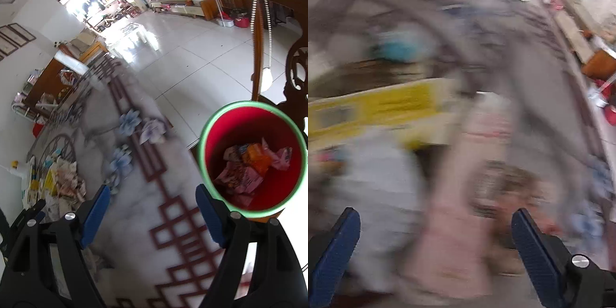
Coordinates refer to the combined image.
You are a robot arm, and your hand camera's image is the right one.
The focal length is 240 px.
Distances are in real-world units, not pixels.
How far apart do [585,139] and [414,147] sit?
276mm

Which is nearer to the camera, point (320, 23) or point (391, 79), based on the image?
point (391, 79)

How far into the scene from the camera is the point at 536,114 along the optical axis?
31.4cm

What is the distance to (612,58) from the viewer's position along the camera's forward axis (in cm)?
204.2

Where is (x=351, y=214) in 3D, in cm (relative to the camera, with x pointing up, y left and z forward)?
(-2.7, 4.9, 9.9)

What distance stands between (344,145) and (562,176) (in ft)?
0.797

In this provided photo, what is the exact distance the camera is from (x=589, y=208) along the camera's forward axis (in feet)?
0.914

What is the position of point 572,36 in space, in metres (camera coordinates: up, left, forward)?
(1.323, -1.301, 2.362)

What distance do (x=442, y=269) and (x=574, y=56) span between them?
281.1cm

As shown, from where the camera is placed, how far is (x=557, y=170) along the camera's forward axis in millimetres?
282

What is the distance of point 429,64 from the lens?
278mm

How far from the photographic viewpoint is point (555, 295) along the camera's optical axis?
68 millimetres

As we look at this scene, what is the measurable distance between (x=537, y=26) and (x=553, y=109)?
0.874ft

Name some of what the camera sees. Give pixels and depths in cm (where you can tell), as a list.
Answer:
- yellow box [376,113]: 17.9 cm
- pale blue wrapper [376,196]
- pink wrapper [456,240]: 15.5 cm

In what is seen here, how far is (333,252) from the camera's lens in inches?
3.03

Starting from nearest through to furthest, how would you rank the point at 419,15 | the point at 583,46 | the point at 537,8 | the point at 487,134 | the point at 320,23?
1. the point at 487,134
2. the point at 320,23
3. the point at 419,15
4. the point at 537,8
5. the point at 583,46

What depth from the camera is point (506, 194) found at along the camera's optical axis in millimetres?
176

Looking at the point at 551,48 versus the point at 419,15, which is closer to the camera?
the point at 419,15
